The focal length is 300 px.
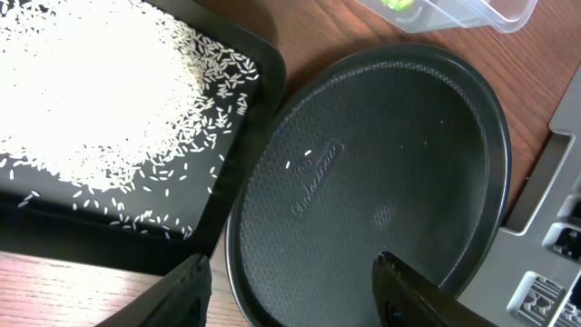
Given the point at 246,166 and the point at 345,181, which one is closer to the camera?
the point at 246,166

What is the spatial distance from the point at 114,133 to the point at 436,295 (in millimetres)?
227

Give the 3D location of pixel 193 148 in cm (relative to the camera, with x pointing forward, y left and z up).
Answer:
(23.8, 8.0, 1.3)

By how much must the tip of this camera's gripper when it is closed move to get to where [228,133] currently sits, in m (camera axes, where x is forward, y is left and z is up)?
(0.150, 0.053, 0.059)

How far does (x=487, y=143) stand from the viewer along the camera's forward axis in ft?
1.185

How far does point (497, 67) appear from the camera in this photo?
346 mm

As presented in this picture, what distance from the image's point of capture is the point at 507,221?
0.419 metres

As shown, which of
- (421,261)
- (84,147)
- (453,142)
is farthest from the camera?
(421,261)

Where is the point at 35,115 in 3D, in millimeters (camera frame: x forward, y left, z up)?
(196, 173, 33)

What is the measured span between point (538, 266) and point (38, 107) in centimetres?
53.5

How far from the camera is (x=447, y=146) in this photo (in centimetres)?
34.3

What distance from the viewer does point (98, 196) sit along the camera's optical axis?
221mm

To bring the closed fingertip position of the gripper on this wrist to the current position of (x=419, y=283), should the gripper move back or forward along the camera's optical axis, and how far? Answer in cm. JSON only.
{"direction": "back", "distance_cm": 2.3}

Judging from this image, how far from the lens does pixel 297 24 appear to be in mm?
247

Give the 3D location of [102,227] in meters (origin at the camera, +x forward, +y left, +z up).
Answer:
(0.227, 0.148, -0.049)

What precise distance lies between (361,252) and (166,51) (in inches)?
10.91

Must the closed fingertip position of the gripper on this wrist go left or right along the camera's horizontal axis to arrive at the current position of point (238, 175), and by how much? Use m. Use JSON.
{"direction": "left", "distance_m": 0.044}

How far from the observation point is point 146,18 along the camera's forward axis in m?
0.204

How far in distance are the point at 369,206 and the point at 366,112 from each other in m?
0.103

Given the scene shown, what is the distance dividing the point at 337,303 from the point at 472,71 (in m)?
0.298

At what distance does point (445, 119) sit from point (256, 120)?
0.723 feet

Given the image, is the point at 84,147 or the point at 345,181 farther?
the point at 345,181

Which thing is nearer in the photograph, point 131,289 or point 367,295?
point 131,289

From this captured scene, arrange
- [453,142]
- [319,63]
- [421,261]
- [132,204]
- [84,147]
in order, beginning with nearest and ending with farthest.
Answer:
[84,147]
[132,204]
[319,63]
[453,142]
[421,261]

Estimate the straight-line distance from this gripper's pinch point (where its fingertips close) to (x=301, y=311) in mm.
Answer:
261

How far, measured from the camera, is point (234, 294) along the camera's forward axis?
267 millimetres

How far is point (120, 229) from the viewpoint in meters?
0.232
